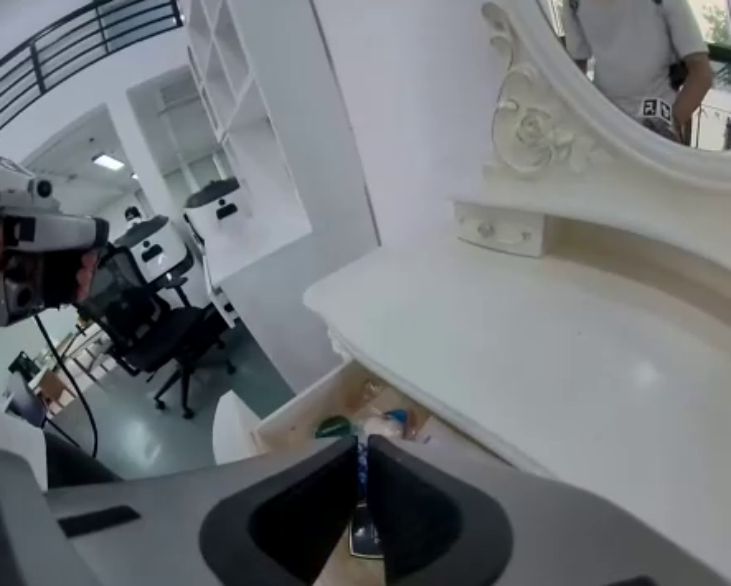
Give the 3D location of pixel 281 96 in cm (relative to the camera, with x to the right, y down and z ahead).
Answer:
(-23.7, -57.0, 61.3)

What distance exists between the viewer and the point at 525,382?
206 millimetres

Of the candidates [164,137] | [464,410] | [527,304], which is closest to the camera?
[464,410]

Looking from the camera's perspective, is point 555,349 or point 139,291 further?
point 139,291

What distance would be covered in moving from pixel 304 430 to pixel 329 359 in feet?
2.30

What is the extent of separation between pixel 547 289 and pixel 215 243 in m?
1.42

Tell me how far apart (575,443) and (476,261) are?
302 millimetres

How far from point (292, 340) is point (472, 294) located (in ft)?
2.42

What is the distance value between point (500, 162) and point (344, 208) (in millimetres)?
539

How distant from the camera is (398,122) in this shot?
60.1 cm

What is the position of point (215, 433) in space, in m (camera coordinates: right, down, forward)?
(-0.211, 0.192, 0.286)

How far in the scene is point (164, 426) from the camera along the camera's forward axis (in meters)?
1.24

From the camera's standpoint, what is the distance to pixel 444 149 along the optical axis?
0.54 m

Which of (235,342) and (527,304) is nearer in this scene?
(527,304)

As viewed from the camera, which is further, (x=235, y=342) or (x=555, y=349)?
(x=235, y=342)

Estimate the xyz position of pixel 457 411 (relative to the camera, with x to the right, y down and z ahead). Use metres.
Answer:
(0.084, 0.106, 0.204)

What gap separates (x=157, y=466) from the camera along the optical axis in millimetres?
1005

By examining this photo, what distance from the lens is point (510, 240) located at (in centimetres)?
36.7

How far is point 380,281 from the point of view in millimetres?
424

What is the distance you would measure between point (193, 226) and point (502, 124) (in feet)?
6.98

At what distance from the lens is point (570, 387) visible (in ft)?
0.61

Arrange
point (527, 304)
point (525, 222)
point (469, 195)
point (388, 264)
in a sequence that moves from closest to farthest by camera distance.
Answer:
point (527, 304) → point (525, 222) → point (469, 195) → point (388, 264)

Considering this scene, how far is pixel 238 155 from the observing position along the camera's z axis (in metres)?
1.16
